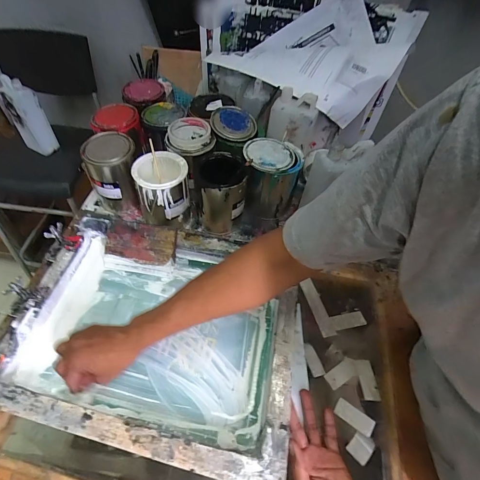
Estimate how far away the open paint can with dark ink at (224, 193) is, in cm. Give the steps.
Edges: (221, 151), (221, 234)
Physical size ≈ 17.6 cm
Size in the image = 234 - 151 = 83 px
Focal length ≈ 300 px
Distance from the camera = focal length · physical size / size in the image = 300 · 17.6 / 83 = 63.6 cm
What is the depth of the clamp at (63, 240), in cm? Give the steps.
Edges: (49, 227), (80, 246)
Physical size ≈ 7.1 cm
Size in the image = √((80 - 49)² + (246 - 227)²) = 36 px
Distance from the camera = focal length · physical size / size in the image = 300 · 7.1 / 36 = 59.2 cm
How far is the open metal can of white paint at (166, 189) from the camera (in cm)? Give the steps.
Edges: (160, 151), (160, 225)
Physical size ≈ 15.6 cm
Size in the image = 225 - 151 = 74 px
Distance from the camera = focal length · physical size / size in the image = 300 · 15.6 / 74 = 63.2 cm
